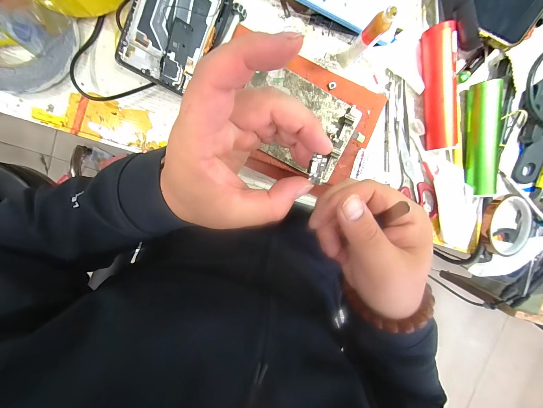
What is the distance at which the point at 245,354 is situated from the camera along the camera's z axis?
0.176m

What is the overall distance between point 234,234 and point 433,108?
323 mm

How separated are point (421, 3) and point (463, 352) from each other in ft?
6.216

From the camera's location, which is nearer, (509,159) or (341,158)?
(341,158)

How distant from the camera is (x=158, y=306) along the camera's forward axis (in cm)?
18.9

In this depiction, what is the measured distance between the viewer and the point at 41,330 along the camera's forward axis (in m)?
0.146

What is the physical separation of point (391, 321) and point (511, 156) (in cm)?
33.2

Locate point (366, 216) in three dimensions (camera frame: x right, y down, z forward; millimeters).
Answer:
(67, 9, 161)

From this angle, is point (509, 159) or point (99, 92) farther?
point (509, 159)

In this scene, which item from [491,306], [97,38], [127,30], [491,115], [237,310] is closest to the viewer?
[237,310]

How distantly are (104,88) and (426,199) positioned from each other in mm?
437

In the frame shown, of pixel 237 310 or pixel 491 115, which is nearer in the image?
pixel 237 310

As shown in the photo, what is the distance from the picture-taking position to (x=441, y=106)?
0.923ft

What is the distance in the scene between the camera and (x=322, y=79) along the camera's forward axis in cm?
28.0

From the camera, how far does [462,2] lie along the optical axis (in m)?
0.255

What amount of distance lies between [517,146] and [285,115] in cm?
39.3

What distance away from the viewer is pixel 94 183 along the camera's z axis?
0.198m

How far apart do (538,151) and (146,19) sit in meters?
0.522

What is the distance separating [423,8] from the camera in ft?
0.944

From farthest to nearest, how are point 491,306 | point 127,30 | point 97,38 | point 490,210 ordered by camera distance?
point 491,306, point 490,210, point 97,38, point 127,30

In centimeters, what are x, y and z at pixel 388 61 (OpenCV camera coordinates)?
(14.8, -17.9, 28.9)

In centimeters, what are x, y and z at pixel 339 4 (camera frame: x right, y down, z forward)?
(7.5, -22.1, 25.3)

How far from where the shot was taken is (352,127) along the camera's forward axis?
0.262 meters
